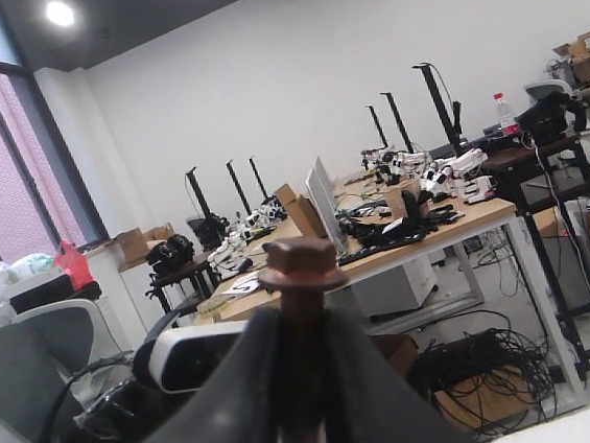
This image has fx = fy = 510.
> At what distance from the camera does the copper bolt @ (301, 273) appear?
Approximately 10 centimeters
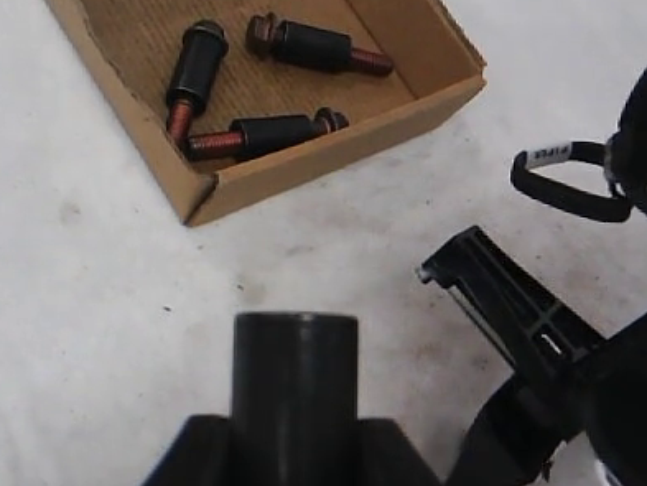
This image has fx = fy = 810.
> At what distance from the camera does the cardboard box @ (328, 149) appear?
Approximately 33 centimeters
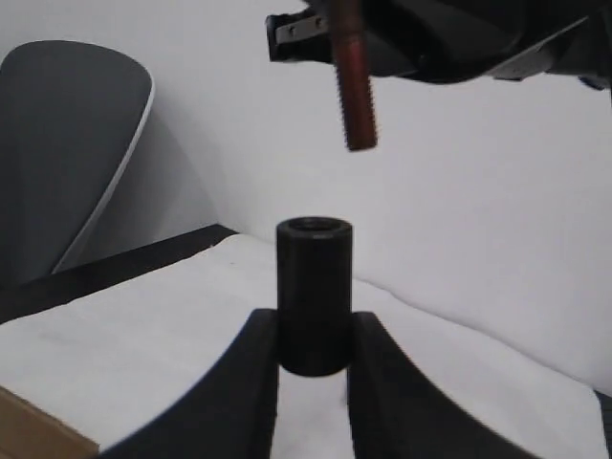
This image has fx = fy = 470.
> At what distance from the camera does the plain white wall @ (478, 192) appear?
Approximately 63 centimeters
